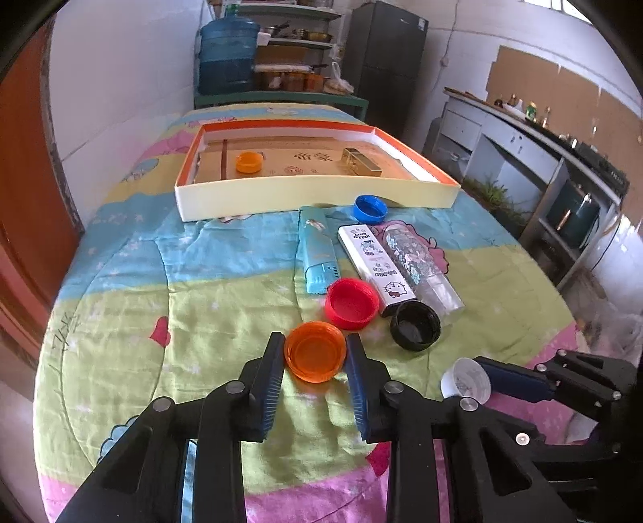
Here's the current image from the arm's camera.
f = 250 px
(1) Which lies at a shorter distance from the camera: the point at (160,88) or the point at (506,166)?
Solution: point at (160,88)
(2) Which lies at a shorter distance from the camera: the point at (356,122) or the point at (133,246)?
Solution: point at (133,246)
(3) How far does the camera sit from the point at (279,250) (metres)? Digits only.
Solution: 0.175
(4) Let me know the depth of the point at (467,326). (in metres) Digits only.
Solution: 0.149
(5) How far away does the point at (215,265) sit from the point where this was shot (metres)? Digits only.
Solution: 0.157
(6) So how far is the point at (356,122) from the point at (506,166) (metres)? Digits only.
Solution: 1.281
